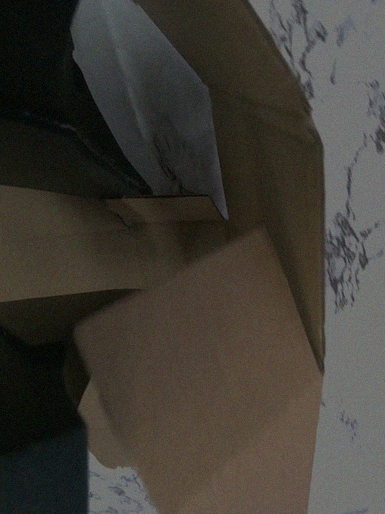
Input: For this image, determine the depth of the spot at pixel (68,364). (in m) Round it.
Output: 0.06 meters
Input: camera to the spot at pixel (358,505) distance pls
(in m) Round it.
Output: 0.39 meters
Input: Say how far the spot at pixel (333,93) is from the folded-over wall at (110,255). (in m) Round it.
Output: 0.12 meters
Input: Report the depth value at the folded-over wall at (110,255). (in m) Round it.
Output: 0.18 meters
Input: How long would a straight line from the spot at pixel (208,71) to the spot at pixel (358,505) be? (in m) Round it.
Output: 0.47 meters
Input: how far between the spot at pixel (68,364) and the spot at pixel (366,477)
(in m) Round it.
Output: 0.39 meters
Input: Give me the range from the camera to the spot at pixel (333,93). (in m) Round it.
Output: 0.13 meters
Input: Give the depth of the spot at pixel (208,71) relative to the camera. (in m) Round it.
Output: 0.12 meters
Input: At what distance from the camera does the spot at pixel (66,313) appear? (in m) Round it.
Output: 0.10 meters
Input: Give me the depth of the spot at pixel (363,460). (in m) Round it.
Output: 0.32 meters
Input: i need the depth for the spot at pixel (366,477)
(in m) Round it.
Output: 0.34 meters
